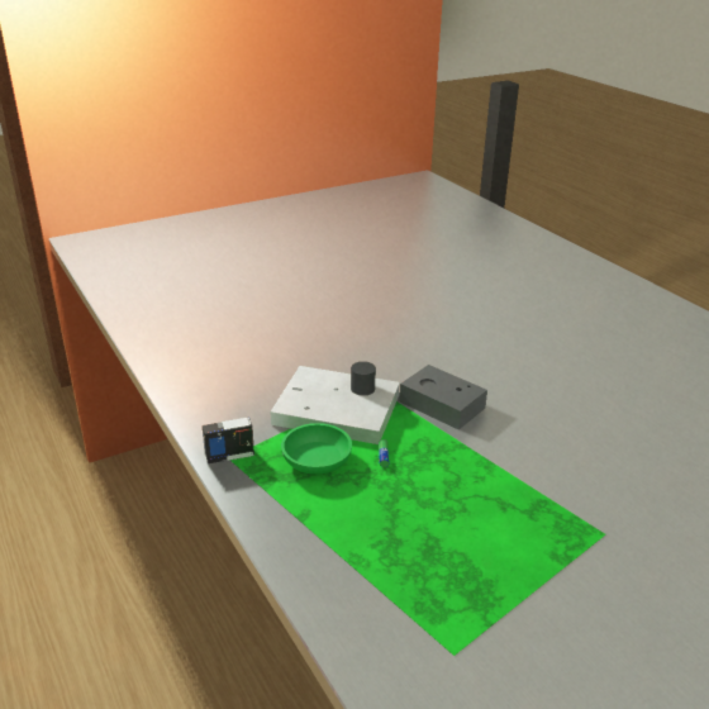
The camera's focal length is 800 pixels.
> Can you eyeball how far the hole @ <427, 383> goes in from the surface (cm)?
About 0.4 cm.
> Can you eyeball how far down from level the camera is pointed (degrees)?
About 31°.
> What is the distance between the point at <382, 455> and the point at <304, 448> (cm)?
About 11.9 cm.
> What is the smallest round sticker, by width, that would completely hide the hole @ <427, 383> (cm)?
About 2.7 cm.
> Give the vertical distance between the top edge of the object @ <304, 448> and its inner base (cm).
About 2.3 cm.
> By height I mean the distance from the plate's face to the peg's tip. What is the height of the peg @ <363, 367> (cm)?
About 4.1 cm.
